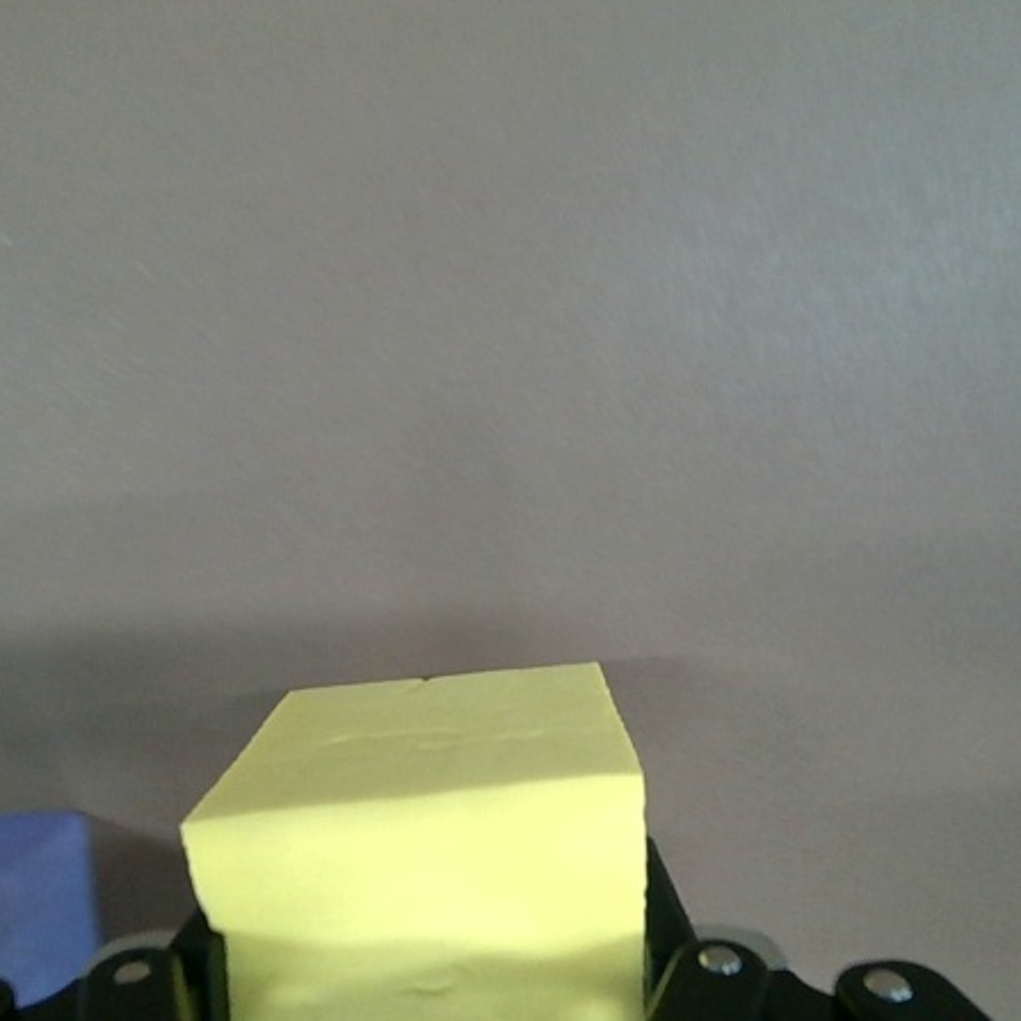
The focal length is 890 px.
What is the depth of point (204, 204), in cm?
19.7
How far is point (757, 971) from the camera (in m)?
0.110
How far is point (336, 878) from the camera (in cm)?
12.0
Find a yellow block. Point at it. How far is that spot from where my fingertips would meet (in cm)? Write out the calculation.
Where the fingertips would meet: pixel (449, 873), depth ≈ 16.4 cm
Yellow block: pixel (419, 850), depth ≈ 11.9 cm
Ahead = object depth - fingertip depth = 11.9 - 16.4 = -4.5 cm
Right of the fingertips ≈ -0.1 cm
Down from the fingertips ≈ -1.9 cm
Distance = √(ahead² + right² + down²) = √((-4.5)² + (-0.1)² + (-1.9)²) = 4.9 cm
